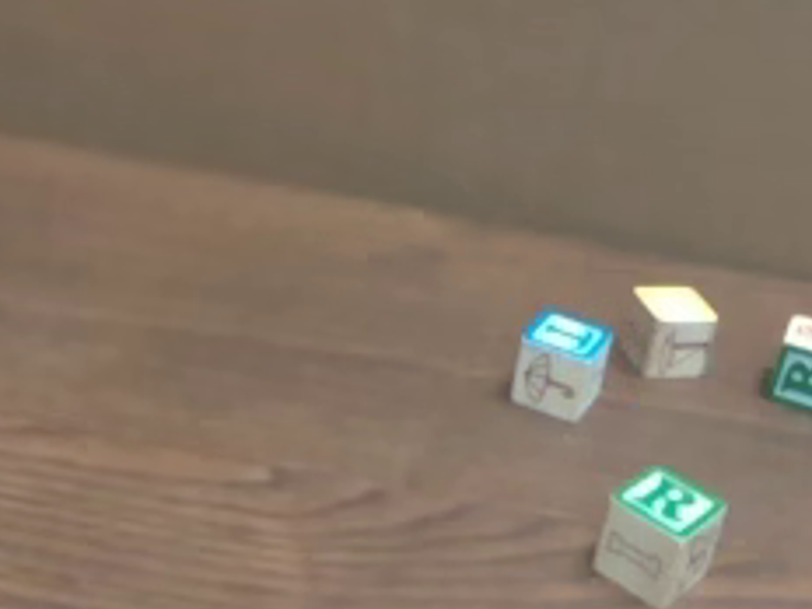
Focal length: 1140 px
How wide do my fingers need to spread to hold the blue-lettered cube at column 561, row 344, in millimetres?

35 millimetres

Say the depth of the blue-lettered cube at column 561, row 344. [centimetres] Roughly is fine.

45 centimetres

